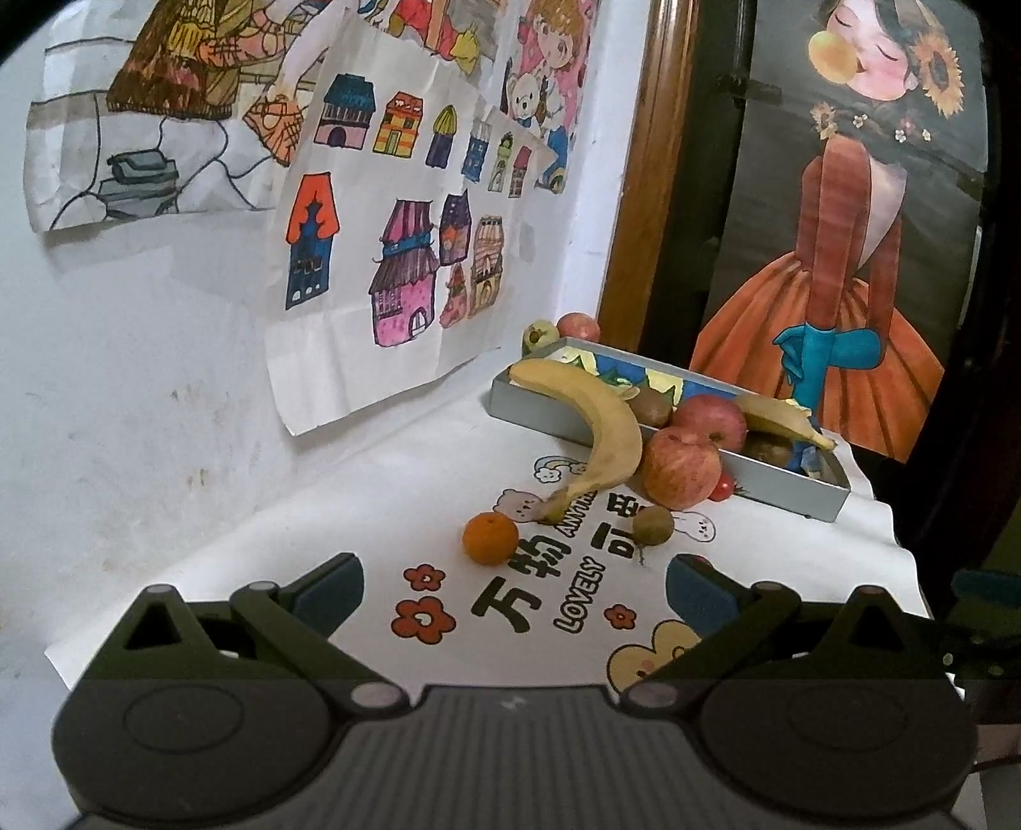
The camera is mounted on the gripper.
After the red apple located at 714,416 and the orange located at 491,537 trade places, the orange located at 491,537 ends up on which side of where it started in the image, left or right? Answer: Right.
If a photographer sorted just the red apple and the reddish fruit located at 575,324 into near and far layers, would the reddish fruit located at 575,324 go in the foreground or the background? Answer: The background.
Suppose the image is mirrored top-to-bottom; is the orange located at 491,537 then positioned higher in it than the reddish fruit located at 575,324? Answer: Yes.
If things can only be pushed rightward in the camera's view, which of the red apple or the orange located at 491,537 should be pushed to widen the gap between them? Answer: The red apple.
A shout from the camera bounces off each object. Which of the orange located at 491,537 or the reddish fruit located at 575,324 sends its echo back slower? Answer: The reddish fruit.
